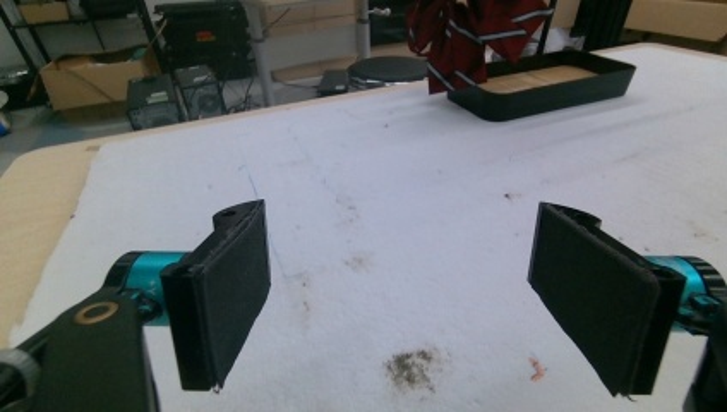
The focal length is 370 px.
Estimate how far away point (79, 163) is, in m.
0.356
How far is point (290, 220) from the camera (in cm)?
26.1
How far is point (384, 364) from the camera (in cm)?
17.1
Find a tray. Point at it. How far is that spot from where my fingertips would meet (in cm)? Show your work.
Where the fingertips would meet: at (395, 230), depth: about 11.4 cm
Tray: at (525, 95), depth: about 37.4 cm
Forward = object depth - fingertip depth = 37.4 - 11.4 = 26.0 cm
Right of the fingertips: about 15.3 cm
Down from the fingertips: about -11.9 cm
Distance = sqrt(forward^2 + right^2 + down^2) = sqrt(26.0^2 + 15.3^2 + (-11.9)^2) = 32.4 cm
